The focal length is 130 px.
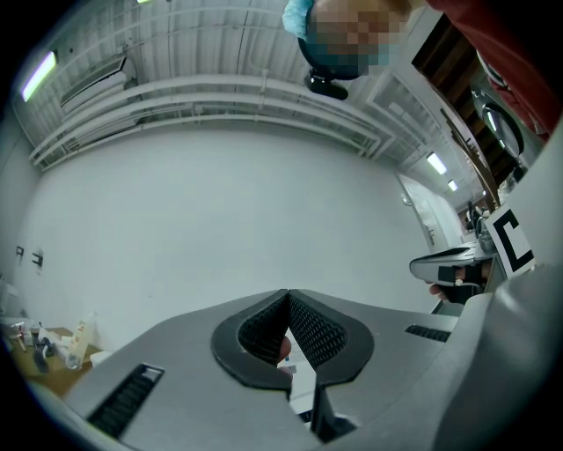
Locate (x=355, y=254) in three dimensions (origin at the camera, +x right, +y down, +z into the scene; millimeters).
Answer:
(524, 206, 855)

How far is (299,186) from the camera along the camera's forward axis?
0.98m

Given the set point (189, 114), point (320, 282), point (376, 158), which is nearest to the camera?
point (320, 282)

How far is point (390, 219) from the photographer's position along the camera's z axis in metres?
1.13

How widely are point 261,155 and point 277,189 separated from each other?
377 millimetres

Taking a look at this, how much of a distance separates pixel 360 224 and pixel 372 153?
1.36 meters

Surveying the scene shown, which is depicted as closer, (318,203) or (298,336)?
(298,336)

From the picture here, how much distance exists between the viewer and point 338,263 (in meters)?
0.79

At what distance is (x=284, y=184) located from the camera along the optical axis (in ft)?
3.12

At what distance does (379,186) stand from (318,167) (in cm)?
85.1

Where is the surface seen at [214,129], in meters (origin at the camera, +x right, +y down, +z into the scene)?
(-0.650, -0.922, 1.052)

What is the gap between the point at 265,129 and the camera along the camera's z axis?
1.22 m

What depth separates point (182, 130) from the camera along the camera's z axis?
96.9 cm

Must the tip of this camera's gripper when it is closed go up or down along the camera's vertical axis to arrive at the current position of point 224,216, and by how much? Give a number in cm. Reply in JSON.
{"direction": "up", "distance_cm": 10.4}

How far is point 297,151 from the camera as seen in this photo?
1172 mm

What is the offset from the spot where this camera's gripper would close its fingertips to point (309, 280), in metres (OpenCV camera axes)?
(0.148, 0.258, 0.594)

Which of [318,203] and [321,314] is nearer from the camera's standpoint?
[321,314]

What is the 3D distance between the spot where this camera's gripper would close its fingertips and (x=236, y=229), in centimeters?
66.9

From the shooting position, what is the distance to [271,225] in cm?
78.9

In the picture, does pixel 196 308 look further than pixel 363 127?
No

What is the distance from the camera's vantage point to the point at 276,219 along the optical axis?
2.669ft

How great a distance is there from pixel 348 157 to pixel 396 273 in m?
1.33

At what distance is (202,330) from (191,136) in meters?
1.48

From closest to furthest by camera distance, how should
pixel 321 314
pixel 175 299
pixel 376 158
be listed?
pixel 321 314, pixel 175 299, pixel 376 158

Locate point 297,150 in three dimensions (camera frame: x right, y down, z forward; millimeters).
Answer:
(158, -720, 1179)

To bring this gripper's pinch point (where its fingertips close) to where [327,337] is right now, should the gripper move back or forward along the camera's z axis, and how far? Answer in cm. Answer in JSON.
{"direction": "back", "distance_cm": 4.9}

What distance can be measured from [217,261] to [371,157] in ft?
7.36
